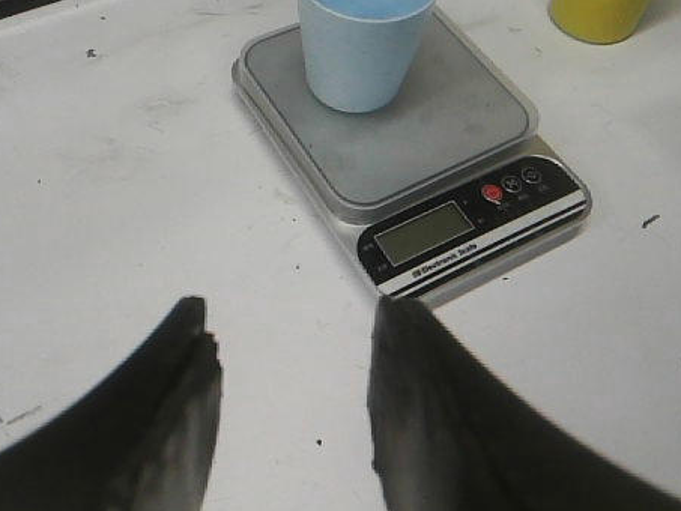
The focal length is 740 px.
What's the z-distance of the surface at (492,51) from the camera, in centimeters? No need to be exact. 52
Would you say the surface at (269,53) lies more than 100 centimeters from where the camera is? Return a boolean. false
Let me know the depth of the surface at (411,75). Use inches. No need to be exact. 18
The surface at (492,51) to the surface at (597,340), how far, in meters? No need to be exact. 0.22
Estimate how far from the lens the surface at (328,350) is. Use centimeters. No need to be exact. 39
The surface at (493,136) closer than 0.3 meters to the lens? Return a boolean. false
